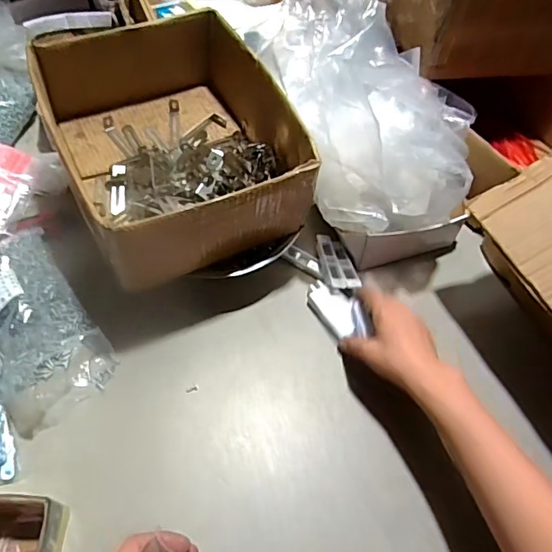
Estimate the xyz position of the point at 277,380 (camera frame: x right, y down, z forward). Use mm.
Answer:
(1, 127, 599)

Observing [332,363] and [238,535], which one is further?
[332,363]

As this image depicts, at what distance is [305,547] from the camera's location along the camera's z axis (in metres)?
0.505

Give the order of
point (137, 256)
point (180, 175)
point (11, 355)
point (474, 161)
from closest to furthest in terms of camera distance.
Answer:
point (137, 256) → point (11, 355) → point (180, 175) → point (474, 161)

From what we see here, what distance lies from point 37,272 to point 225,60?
0.381 metres

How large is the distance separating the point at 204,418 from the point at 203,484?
71 millimetres

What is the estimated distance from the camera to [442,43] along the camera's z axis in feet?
2.201

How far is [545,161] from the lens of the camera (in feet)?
1.886

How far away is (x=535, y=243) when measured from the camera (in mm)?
545

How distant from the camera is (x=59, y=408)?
1.828 feet

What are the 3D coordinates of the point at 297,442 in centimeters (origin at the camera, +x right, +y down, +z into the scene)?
(2.4, 19.1, 56.5)

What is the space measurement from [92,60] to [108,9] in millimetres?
277

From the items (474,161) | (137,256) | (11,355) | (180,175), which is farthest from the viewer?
(474,161)

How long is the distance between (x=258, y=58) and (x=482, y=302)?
17.63 inches

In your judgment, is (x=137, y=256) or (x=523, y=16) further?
(x=523, y=16)

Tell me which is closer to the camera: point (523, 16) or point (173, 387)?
point (173, 387)

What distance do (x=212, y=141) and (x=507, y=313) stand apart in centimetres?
47.6

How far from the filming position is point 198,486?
53.6 centimetres

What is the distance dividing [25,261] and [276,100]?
0.360 m

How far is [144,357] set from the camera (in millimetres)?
602

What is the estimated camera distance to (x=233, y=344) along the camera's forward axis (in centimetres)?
60.9

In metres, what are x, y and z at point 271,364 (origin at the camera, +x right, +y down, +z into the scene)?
(-0.006, 0.110, 0.606)

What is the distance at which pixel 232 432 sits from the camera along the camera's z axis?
560 millimetres
